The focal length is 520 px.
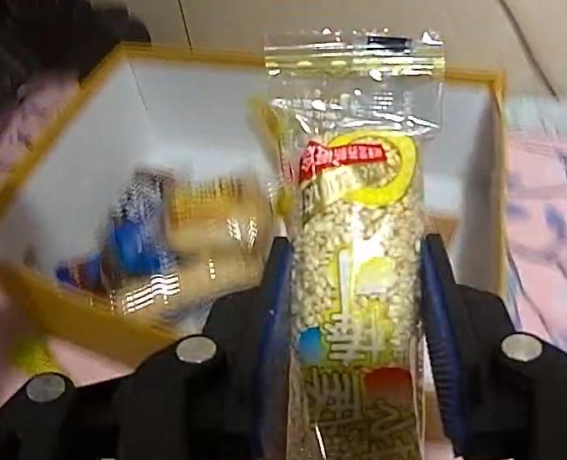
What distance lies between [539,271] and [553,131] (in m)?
0.169

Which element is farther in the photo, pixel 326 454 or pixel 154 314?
pixel 154 314

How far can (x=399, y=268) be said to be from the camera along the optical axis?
0.105m

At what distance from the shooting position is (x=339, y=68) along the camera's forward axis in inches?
4.85

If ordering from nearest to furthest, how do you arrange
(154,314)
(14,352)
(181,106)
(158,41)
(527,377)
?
(527,377) < (154,314) < (14,352) < (181,106) < (158,41)

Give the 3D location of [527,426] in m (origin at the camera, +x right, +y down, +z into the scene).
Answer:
(0.033, 0.030, 0.065)

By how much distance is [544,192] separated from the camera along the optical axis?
0.403 meters

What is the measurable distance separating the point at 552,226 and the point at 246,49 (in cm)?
37.1

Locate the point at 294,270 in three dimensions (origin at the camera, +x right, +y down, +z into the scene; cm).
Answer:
(0.2, 0.9, 11.5)

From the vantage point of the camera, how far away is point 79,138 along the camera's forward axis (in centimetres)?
39.5

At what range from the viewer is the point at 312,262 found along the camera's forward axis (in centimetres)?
11.1

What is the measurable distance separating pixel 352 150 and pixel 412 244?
0.024 metres

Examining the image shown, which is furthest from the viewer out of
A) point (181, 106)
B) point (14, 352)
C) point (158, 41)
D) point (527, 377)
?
point (158, 41)

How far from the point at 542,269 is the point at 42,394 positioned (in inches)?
14.44

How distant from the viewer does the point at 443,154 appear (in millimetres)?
397

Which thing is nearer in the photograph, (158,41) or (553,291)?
(553,291)

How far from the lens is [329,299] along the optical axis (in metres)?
0.107

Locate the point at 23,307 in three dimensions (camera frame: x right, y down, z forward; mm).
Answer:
(-194, 66, 350)

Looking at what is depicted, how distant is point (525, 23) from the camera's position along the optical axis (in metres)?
0.416

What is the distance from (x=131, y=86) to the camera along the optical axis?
444 mm

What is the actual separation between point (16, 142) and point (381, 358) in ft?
1.862

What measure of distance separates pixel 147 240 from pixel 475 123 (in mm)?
258

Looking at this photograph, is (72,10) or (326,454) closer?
(326,454)
